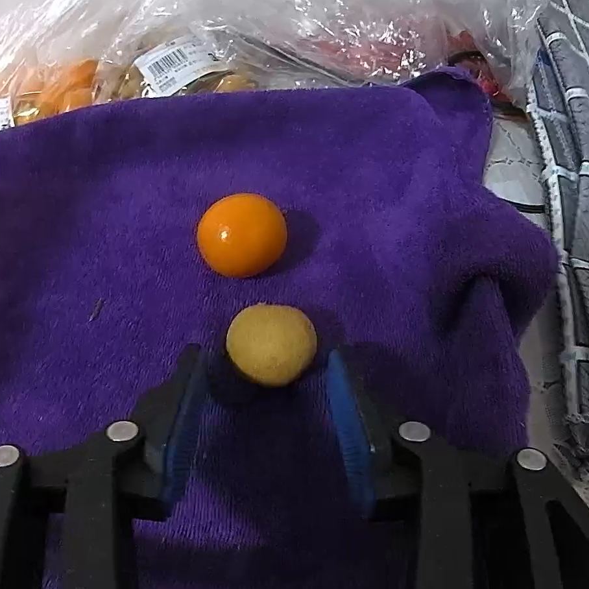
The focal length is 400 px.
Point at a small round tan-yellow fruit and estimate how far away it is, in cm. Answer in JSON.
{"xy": [272, 340], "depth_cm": 11.5}
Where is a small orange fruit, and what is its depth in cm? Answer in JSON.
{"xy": [240, 235], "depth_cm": 13.9}
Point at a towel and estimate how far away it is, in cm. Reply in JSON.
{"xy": [409, 264], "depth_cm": 13.4}
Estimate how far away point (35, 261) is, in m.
0.174
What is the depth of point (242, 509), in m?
0.103
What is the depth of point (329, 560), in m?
0.090
